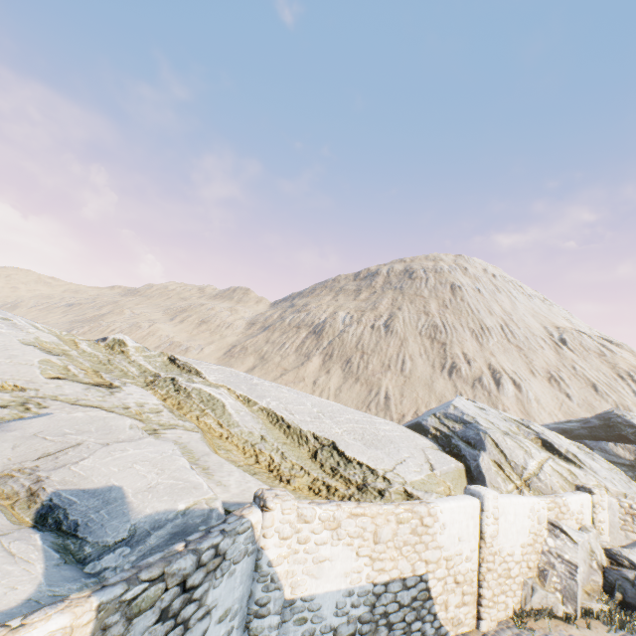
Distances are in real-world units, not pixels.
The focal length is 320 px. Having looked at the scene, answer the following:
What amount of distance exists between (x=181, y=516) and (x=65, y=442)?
272cm

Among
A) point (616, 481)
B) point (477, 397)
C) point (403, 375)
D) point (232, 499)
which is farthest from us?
point (403, 375)

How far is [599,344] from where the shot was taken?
56000 millimetres

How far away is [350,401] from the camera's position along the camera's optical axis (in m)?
43.0

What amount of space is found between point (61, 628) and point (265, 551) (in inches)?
134

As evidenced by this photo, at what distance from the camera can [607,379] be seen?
1839 inches

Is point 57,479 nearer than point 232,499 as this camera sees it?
Yes

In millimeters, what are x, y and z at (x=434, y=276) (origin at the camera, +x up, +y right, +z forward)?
(9937, 28136, 76625)

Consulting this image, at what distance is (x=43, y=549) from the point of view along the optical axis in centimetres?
425

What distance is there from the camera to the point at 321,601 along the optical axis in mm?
6250

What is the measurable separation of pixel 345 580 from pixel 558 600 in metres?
7.62

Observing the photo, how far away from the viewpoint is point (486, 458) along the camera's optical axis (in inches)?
518

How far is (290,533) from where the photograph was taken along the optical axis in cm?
597

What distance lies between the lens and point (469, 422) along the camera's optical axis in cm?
1560

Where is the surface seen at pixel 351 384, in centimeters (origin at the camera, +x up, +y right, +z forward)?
(-972, 490, 4678)

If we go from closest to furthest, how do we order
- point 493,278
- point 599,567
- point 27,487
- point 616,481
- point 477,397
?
point 27,487, point 599,567, point 616,481, point 477,397, point 493,278

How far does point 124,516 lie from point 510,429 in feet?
57.9

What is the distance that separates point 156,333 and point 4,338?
6359 centimetres

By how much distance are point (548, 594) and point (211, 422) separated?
37.2ft

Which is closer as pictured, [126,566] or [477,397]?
[126,566]

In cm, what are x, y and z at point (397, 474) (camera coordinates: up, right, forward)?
(-538, 271, 1092)

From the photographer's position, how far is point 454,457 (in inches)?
568

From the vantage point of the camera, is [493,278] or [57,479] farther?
[493,278]
